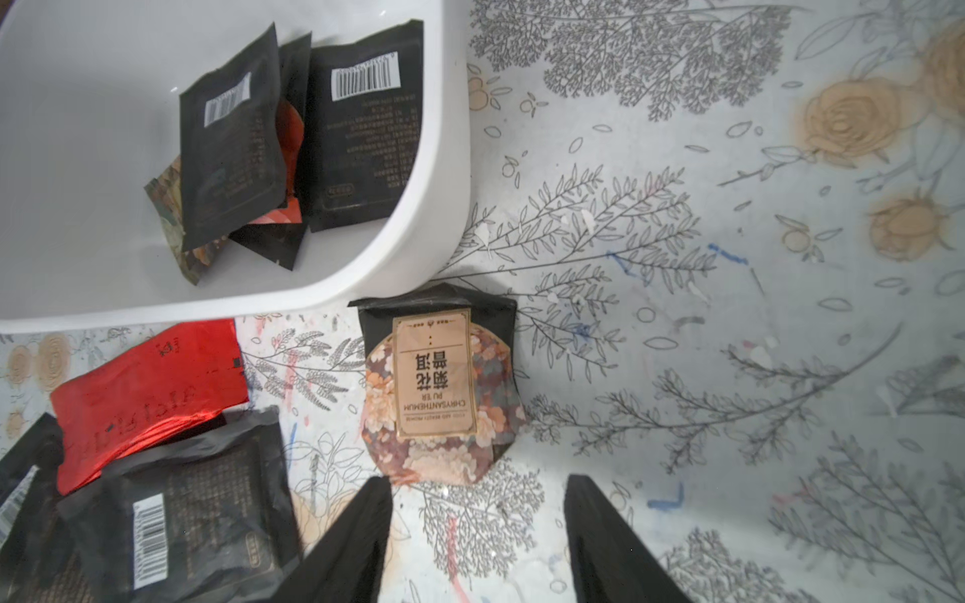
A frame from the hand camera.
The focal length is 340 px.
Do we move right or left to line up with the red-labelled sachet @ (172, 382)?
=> Left
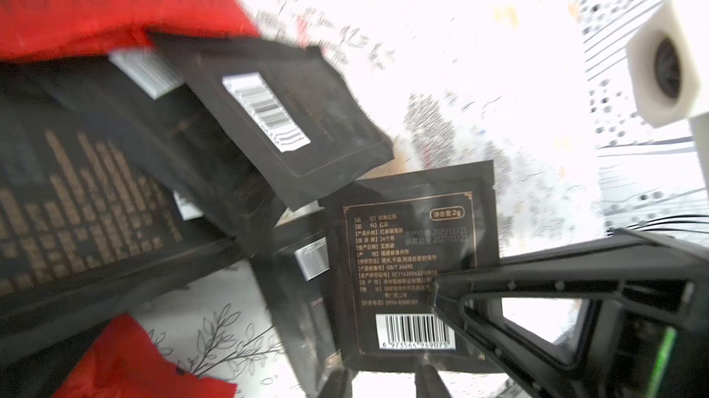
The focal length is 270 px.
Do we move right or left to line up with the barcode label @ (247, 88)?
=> Left
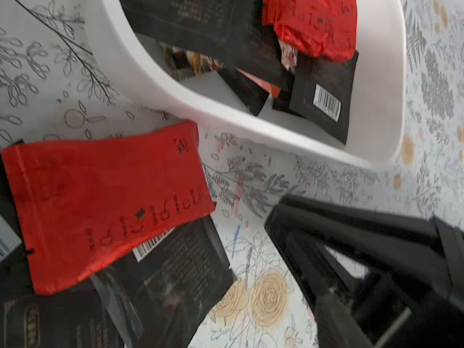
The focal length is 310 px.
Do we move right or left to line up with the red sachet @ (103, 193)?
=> Left
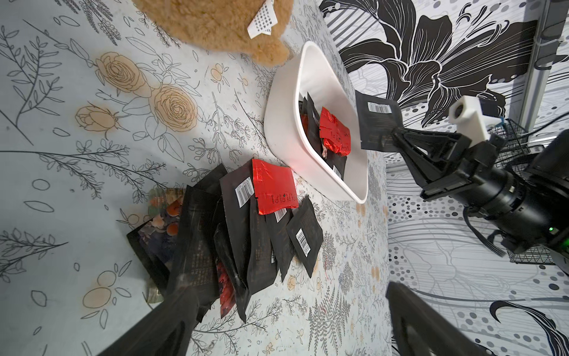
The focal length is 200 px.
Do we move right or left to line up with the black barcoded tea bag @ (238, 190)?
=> Left
